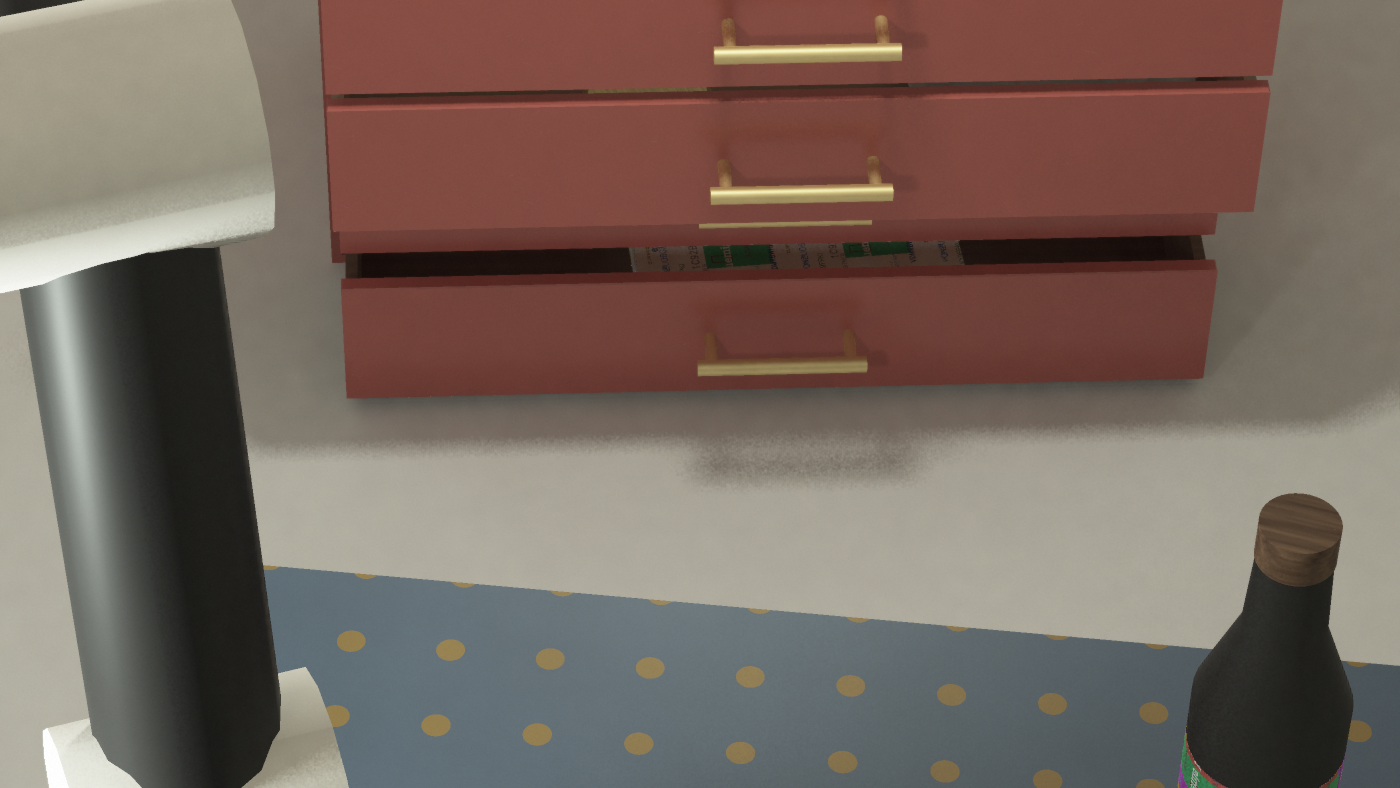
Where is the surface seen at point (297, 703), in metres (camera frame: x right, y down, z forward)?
(-0.140, 0.108, 1.557)

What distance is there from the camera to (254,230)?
143.5cm

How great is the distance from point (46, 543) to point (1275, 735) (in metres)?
1.459

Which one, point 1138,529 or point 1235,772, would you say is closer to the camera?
point 1235,772

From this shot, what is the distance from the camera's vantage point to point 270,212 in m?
1.430

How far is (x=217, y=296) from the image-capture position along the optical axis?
1.459 m

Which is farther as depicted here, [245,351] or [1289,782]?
[245,351]

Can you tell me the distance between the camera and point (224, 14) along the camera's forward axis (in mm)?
1417

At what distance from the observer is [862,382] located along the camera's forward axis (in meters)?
3.052

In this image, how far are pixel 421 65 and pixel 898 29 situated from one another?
292 mm

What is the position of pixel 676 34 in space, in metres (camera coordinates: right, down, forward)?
(-0.014, -0.219, 2.727)

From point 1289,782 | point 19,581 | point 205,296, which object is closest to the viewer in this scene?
point 205,296

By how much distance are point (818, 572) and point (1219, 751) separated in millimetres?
1296

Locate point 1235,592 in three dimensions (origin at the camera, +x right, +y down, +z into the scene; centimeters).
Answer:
(35.1, 13.0, 293.8)

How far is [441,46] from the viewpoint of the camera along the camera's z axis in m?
2.724

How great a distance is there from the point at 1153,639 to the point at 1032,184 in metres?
0.314

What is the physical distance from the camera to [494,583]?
9.617 feet

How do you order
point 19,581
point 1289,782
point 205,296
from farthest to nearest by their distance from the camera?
1. point 19,581
2. point 1289,782
3. point 205,296

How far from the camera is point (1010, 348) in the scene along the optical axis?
3.037m

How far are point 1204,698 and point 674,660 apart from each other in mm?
283

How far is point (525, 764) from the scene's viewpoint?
1.815m

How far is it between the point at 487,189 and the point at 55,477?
133.0cm

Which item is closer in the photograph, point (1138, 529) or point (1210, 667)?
point (1210, 667)
